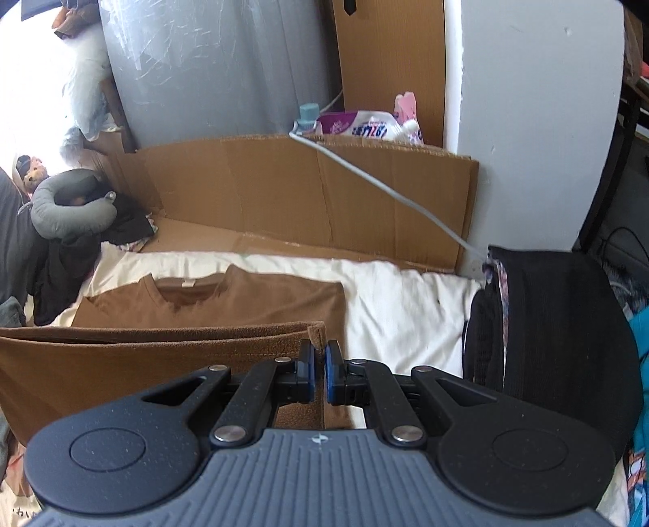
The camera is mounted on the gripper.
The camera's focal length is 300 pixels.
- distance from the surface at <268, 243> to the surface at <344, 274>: 0.202 meters.
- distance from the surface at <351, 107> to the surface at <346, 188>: 0.354 meters.
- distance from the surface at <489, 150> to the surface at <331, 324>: 0.330 meters.
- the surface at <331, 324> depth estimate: 0.425 meters.
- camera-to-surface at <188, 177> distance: 0.621 meters.
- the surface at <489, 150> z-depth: 0.339 meters.
